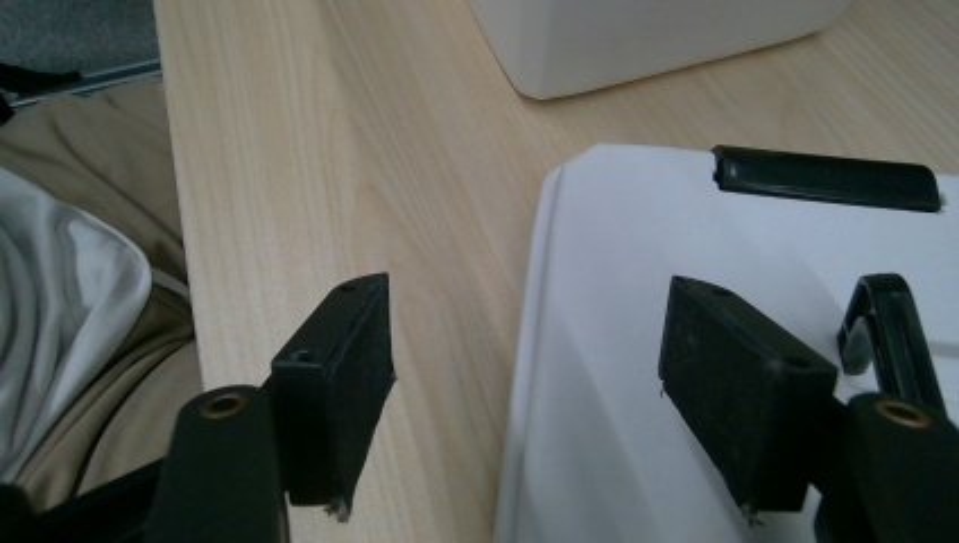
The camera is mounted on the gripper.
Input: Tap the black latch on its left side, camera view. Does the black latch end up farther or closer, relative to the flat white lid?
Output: farther
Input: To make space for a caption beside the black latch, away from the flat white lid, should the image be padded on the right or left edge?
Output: right
